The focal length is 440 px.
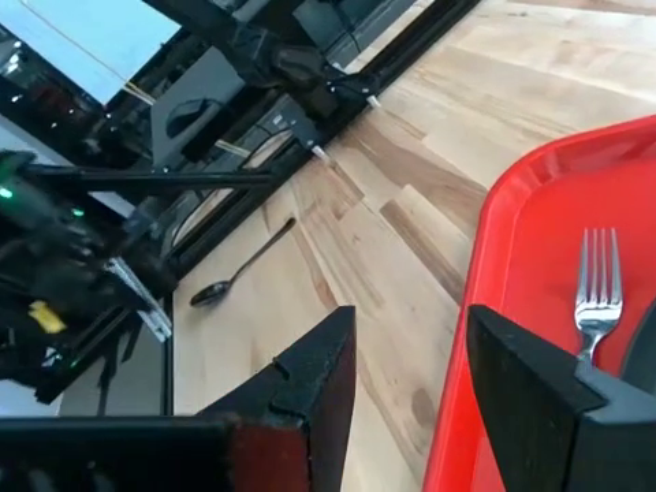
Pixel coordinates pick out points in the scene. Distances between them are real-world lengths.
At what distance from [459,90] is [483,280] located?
0.968 ft

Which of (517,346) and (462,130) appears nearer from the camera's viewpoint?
(517,346)

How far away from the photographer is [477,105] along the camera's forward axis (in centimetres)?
47.7

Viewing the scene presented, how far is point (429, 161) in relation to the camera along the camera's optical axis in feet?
1.56

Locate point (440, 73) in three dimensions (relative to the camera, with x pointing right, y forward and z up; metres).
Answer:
(0.149, 0.571, 0.228)

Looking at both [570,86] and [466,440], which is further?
[570,86]

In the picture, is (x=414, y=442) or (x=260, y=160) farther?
(x=260, y=160)

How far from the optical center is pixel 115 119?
10.529 feet

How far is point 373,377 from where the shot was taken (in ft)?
1.17

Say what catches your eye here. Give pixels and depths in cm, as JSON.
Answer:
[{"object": "fork", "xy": [596, 304], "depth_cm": 26.2}]

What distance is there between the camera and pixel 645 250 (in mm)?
264

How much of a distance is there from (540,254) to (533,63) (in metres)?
0.26

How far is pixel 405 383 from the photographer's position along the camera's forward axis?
1.092ft

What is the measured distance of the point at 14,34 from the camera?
8.976 feet

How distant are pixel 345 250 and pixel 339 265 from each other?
19 mm

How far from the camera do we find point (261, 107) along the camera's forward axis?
0.94 m

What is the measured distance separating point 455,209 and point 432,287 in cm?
8.4

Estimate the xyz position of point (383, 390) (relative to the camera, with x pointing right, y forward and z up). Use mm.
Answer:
(44, 342, -112)
